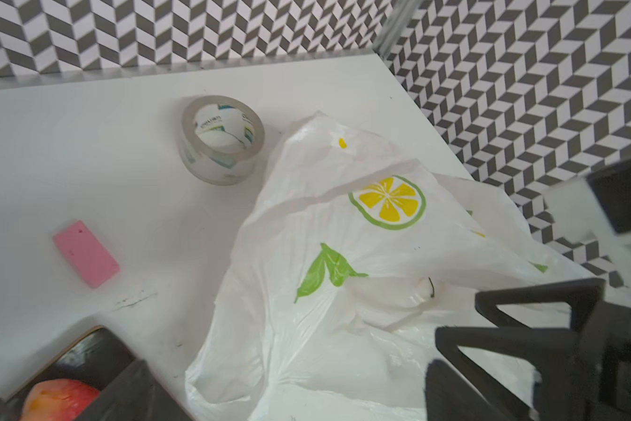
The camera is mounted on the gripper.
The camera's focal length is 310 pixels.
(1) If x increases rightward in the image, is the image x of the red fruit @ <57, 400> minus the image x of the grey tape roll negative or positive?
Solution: negative
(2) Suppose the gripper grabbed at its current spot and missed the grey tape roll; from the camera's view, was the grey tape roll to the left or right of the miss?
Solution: left
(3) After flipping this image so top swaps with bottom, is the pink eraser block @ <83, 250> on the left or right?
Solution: left
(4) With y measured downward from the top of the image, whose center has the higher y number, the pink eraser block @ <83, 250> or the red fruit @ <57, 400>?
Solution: the red fruit
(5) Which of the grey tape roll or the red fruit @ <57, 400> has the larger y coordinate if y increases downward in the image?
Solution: the red fruit
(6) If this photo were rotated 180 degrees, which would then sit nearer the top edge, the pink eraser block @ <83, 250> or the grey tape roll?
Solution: the pink eraser block
